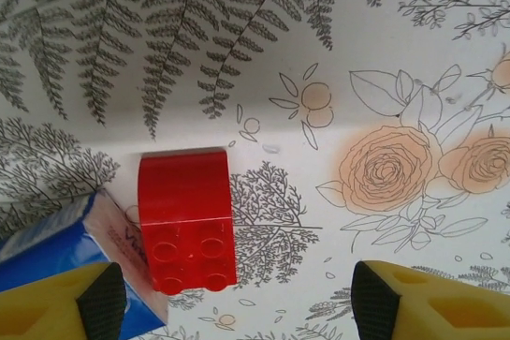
Check whether the end effector's approach axis comes within 1.4 inches of the red lego at [187, 219].
Answer:
Yes
